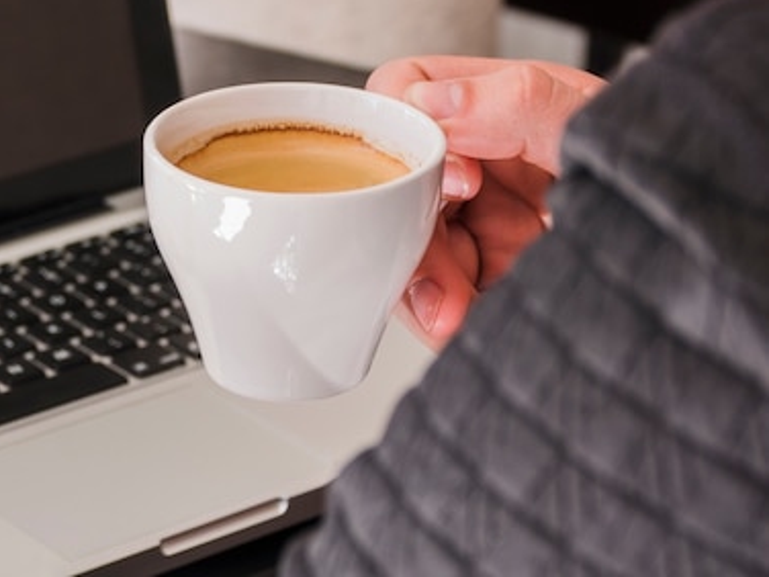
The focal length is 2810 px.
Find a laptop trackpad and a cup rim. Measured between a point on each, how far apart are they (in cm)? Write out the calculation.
Laptop trackpad: at (140, 473), depth ≈ 84.3 cm
Cup rim: at (297, 86), depth ≈ 76.6 cm
Gap in the image plane ≈ 12.0 cm
Depth gap = 84.3 - 76.6 = 7.7 cm
Straight-line distance = sqrt(gap in the image plane^2 + depth gap^2) = sqrt(12.0^2 + 7.7^2) = 14.3 cm
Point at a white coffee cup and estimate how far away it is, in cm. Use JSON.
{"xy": [291, 246], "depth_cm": 70.6}
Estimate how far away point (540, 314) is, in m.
0.57
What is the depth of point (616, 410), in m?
0.56
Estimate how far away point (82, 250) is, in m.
0.97
